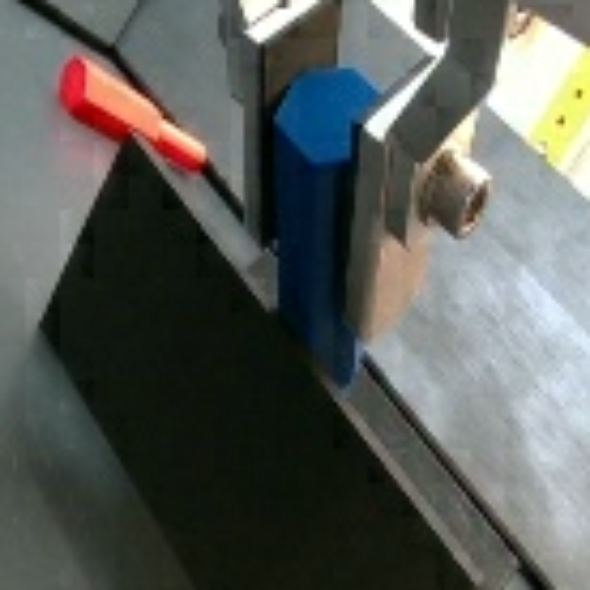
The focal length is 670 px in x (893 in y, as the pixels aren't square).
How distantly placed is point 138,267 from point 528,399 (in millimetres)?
278

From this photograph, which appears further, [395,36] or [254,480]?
[395,36]

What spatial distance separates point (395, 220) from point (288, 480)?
0.05 m

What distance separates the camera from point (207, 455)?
15.4 centimetres

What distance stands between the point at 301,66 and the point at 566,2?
0.07m

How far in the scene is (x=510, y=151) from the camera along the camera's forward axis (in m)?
0.48

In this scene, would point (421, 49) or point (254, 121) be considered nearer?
point (254, 121)

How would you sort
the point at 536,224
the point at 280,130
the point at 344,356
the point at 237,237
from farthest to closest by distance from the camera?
the point at 536,224
the point at 237,237
the point at 344,356
the point at 280,130

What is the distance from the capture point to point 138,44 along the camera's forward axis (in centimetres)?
51.8

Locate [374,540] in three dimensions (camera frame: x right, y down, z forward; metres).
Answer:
(0.016, 0.037, 0.133)

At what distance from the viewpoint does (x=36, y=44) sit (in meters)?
0.40

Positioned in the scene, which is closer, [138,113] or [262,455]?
[262,455]

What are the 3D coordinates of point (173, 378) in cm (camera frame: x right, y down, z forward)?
(-3.0, 1.5, 16.1)

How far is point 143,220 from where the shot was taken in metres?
0.17

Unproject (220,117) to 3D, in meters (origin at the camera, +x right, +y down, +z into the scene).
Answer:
(-0.053, -0.093, 0.482)

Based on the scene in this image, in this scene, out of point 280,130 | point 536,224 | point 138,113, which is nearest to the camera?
point 280,130

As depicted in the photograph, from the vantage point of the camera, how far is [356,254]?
125 mm

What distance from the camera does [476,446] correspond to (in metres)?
0.36

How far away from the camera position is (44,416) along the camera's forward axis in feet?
0.52

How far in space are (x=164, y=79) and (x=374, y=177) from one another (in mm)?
413

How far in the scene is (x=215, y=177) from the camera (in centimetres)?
45.4

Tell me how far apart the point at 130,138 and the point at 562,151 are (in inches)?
17.34
